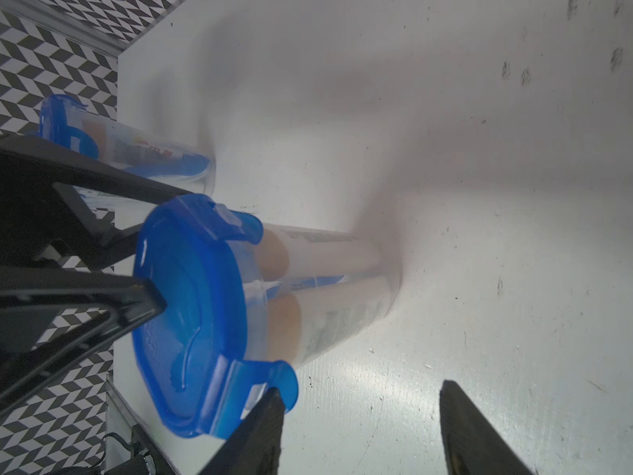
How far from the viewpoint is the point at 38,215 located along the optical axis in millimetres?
151

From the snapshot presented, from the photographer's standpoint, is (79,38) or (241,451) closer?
(241,451)

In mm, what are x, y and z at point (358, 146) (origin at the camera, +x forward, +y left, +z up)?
(228, -38, 72)

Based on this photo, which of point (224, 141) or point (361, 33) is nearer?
point (361, 33)

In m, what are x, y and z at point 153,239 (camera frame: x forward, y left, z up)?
(0.122, 0.069, -0.001)

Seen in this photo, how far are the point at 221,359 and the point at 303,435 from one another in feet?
0.719

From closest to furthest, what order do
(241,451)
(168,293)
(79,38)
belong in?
(241,451), (168,293), (79,38)

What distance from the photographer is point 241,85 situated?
1.136 feet

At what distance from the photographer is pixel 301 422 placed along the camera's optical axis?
10.25 inches

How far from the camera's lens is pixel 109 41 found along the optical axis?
2.074 feet

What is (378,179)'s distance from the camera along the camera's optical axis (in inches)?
8.45

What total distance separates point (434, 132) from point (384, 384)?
0.184m

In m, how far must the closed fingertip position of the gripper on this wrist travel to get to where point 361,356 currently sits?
0.135

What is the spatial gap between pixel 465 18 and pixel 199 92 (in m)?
0.360

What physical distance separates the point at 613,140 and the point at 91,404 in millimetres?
1021

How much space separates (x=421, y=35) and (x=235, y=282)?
0.703 feet

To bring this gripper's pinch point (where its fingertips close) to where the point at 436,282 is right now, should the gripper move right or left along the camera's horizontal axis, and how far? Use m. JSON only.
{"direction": "right", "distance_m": 0.075}

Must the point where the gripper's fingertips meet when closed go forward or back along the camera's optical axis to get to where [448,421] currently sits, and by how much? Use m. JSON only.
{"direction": "back", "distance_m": 0.018}

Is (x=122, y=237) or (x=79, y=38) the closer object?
(x=122, y=237)

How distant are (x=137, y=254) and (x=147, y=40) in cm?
59.4

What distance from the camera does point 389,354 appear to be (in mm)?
201

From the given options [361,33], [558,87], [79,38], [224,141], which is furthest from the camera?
[79,38]

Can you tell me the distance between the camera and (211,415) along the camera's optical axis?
98 mm

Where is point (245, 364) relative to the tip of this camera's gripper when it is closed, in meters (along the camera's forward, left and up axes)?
(0.004, 0.036, 0.012)

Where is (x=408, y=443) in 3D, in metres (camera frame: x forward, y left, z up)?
(0.189, -0.070, -0.146)

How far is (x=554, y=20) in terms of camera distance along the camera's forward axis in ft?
0.472

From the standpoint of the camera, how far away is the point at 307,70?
0.273 meters
